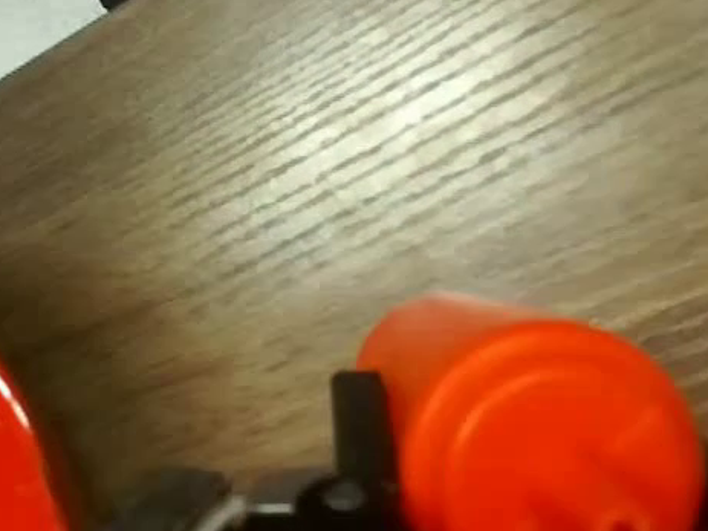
**What distance separates the spot at pixel <661, 487> from the spot at pixel <682, 74> in inches?**
4.0

**which is nearer, the spot at pixel <451, 55> or the spot at pixel <661, 487>**
spot at pixel <661, 487>

**Depth check: is the spot at pixel <280, 335> in front of the spot at pixel <592, 420> from the camera's point of view?**
No.

**Estimate how far the spot at pixel <309, 110> lies from the spot at pixel <592, 420> in the physical scene. Use inches.**
4.8

**What is the depth value of the spot at pixel <682, 74> in inches?**
8.4

